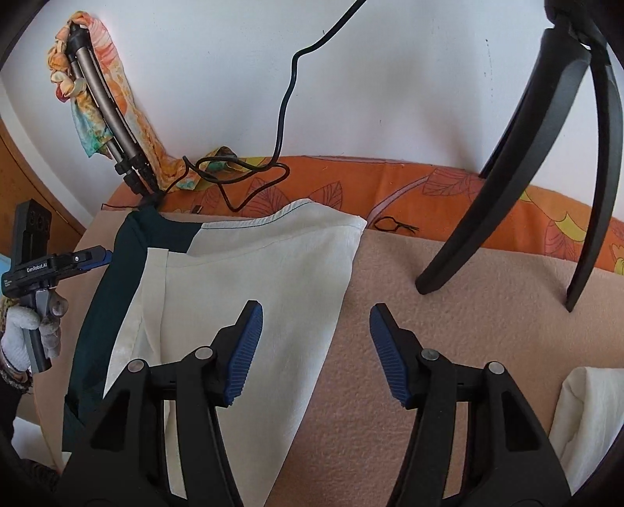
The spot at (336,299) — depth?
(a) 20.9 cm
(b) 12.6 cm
(b)
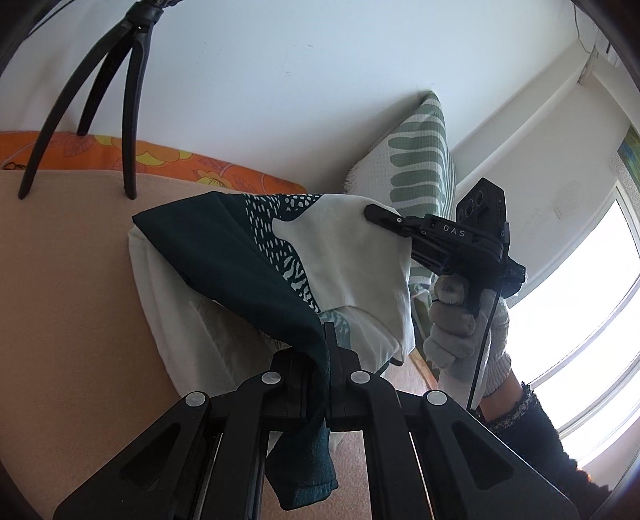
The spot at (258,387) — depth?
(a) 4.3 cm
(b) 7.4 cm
(b)
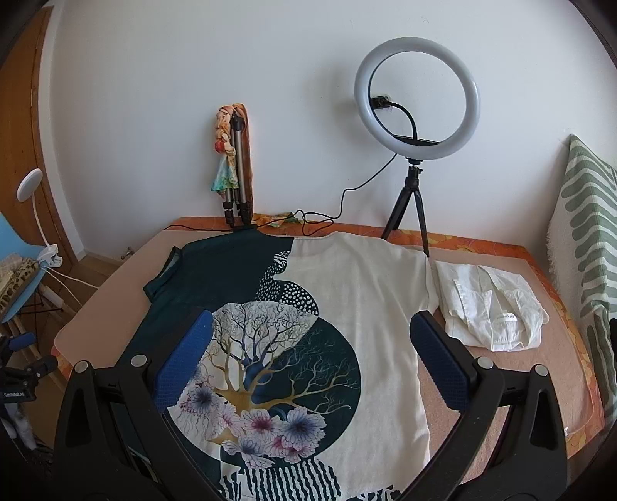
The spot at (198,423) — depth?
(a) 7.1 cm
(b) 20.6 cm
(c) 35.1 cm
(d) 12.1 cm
(b)
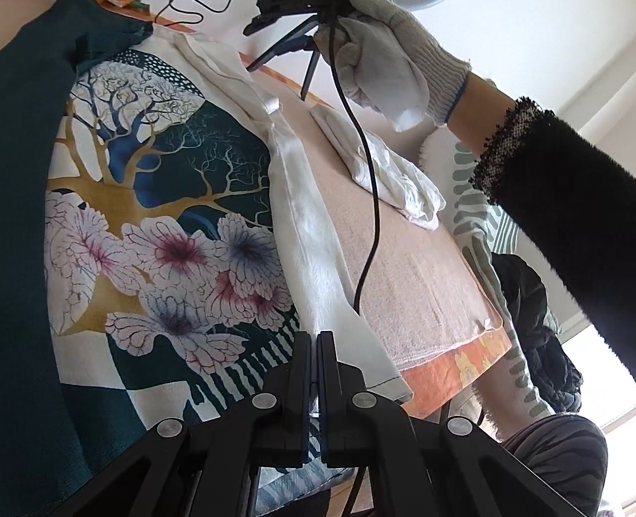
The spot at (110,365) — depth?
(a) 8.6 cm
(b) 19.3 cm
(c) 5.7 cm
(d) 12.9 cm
(a)
